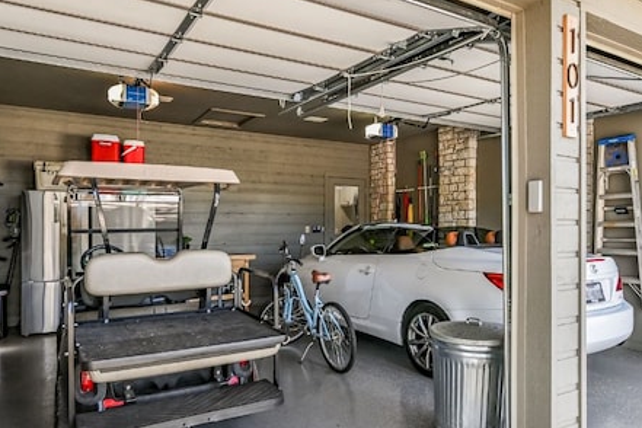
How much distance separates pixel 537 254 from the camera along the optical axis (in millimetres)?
2566

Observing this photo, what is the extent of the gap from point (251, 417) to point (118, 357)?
123cm

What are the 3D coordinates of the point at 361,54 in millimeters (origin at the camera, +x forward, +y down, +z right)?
(3745, -1213, 313)

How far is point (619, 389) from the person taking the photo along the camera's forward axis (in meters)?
4.09

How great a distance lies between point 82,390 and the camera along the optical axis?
9.52 ft

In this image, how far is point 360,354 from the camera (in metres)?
5.19

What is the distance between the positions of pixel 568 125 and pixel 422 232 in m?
2.75

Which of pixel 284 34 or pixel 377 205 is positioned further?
pixel 377 205

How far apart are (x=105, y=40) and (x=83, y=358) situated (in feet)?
7.16

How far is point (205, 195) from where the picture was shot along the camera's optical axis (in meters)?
8.00

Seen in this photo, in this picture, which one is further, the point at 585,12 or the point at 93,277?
the point at 93,277

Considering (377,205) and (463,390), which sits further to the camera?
(377,205)

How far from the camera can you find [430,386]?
13.7 ft

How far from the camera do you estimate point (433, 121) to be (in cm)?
609

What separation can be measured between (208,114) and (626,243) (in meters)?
5.63

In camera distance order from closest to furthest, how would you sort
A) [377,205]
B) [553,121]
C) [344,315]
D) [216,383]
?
[553,121], [216,383], [344,315], [377,205]

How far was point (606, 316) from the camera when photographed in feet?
13.1

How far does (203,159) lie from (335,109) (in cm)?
264

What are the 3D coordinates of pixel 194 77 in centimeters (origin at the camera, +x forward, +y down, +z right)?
(441, -122, -113)

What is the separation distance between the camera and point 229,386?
10.4ft

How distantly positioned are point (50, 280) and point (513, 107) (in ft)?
19.4

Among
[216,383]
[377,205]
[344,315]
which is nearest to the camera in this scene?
[216,383]

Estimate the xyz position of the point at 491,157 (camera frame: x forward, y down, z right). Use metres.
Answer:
(7.05, -0.81, 2.47)
